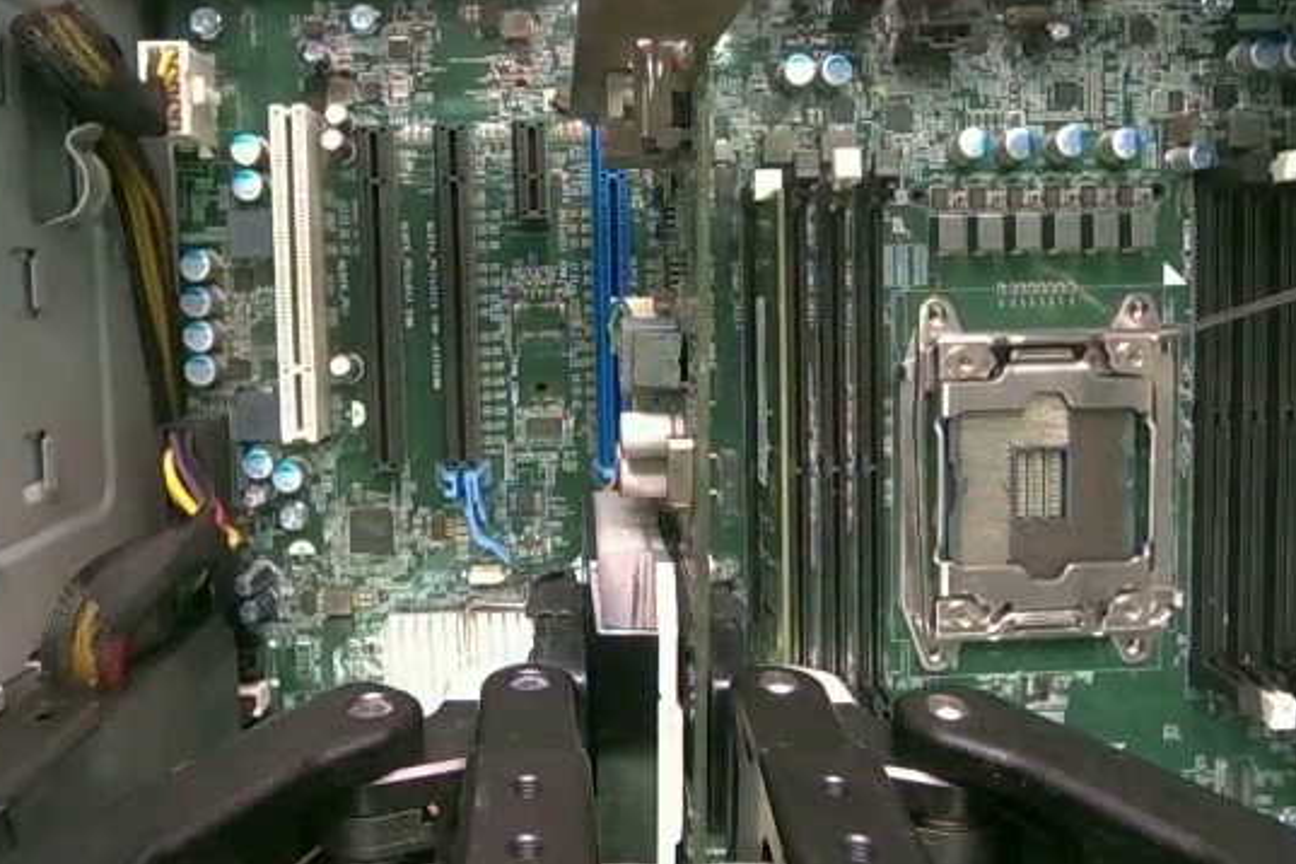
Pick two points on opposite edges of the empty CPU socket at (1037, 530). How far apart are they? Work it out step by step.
Real span ~ 8.3 cm
Edges: (1034, 334), (1040, 638)
Span in pixels = sqrt((1040 - 1034)**2 + (638 - 334)**2) = 304 px
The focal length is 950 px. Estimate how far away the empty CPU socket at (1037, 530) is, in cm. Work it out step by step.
Distance from the camera = focal length * real span / span in pixels = 950 * 8.3 / 304 = 25.9 cm
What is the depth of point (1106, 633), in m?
0.26
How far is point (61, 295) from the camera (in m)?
0.21
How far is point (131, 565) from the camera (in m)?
0.19
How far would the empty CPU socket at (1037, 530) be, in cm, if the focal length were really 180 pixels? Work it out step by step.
Distance from the camera = focal length * real span / span in pixels = 180 * 8.3 / 304 = 4.9 cm
